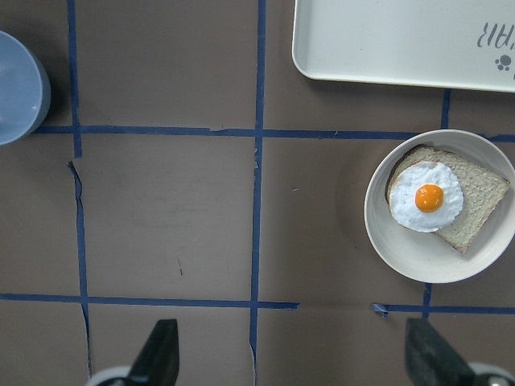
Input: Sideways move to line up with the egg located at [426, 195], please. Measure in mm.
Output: 193 millimeters right
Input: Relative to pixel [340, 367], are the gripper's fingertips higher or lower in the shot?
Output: higher
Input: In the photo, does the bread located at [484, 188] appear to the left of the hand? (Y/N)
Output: N
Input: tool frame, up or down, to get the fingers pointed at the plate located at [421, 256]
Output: down
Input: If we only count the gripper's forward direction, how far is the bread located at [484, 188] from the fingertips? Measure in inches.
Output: 12.7 inches
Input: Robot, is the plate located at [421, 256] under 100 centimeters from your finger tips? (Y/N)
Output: Y
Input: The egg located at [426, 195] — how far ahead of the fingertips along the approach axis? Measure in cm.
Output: 31.1 centimeters
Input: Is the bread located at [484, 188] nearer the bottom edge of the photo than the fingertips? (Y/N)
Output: N
